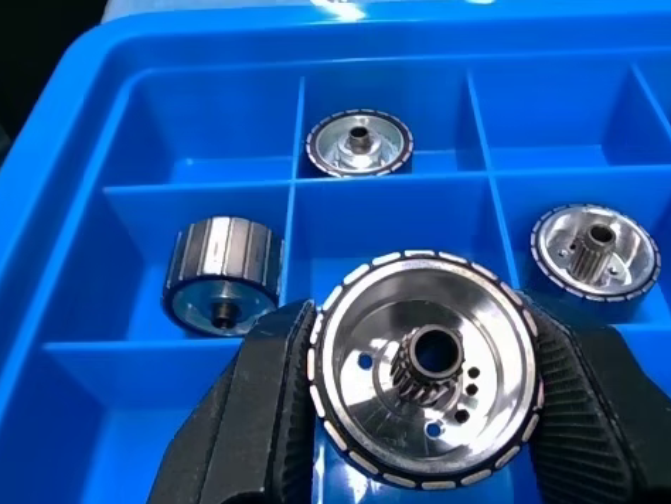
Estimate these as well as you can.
Q: I need to know: is point x=619, y=442 nearer the camera than point x=143, y=214 is? Return a boolean.
A: true
Q: Does the camera see point x=504, y=452 at a greater distance than point x=592, y=98? Return a boolean.
A: false
Q: If I'm looking through this camera, how far away is point x=46, y=258 in cm?
A: 12.9 cm
